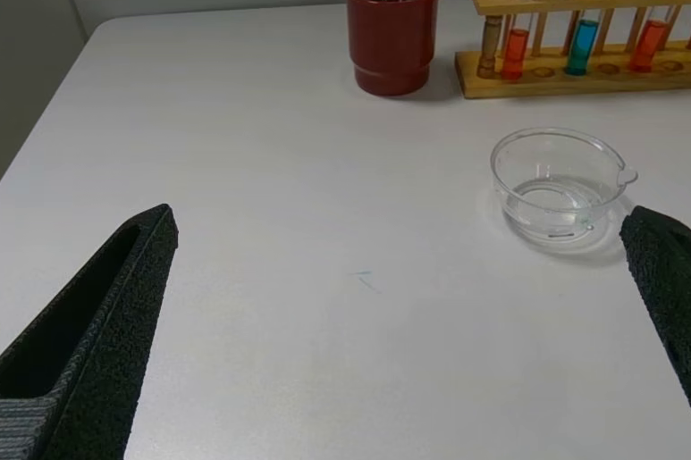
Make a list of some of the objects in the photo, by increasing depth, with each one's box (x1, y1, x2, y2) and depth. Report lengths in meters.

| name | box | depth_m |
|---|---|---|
| clear glass dish | [491, 128, 638, 242] | 0.423 |
| glass test tube | [501, 14, 535, 79] | 0.496 |

